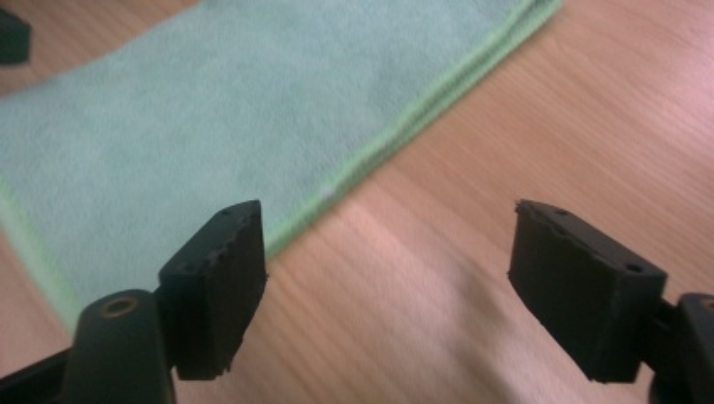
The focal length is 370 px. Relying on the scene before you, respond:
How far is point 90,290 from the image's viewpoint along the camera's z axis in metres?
0.12

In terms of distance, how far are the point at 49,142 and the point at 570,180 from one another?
0.21 metres

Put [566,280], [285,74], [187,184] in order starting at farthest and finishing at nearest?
[285,74] → [187,184] → [566,280]

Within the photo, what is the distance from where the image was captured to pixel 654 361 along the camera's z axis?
2.52 inches

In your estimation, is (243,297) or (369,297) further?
(369,297)

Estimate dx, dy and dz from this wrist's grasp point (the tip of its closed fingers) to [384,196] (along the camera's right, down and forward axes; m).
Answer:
(0.002, -0.009, 0.023)

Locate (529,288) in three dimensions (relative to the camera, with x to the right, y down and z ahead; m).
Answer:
(0.043, 0.021, 0.090)

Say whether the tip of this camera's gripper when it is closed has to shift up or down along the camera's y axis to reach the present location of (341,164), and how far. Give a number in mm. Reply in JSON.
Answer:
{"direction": "up", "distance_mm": 21}

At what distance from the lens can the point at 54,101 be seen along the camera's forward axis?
6.08 inches

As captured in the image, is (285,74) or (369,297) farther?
(285,74)

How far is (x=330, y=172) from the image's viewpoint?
138 mm

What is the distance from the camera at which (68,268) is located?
0.410 feet

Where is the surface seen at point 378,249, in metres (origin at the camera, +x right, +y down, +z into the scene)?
(0.007, 0.017, 0.127)

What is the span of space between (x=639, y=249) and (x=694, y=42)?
11.3 cm

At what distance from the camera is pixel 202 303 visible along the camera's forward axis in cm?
6.4

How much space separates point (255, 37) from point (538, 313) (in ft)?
0.52

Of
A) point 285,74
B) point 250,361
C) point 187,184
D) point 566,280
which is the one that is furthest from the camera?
point 285,74

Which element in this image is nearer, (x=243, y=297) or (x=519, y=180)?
(x=243, y=297)

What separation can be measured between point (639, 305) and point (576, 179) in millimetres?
83

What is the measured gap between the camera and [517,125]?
148 mm

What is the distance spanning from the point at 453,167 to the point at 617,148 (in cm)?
6.5

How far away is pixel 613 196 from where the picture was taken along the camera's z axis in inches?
5.24

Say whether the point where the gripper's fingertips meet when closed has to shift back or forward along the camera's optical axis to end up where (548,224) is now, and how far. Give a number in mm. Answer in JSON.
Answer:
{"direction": "back", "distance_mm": 30}

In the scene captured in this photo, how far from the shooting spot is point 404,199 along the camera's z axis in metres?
0.14

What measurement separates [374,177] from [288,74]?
62mm

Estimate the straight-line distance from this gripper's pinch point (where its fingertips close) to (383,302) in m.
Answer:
0.03

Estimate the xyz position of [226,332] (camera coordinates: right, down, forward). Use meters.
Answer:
(-0.025, 0.026, 0.072)
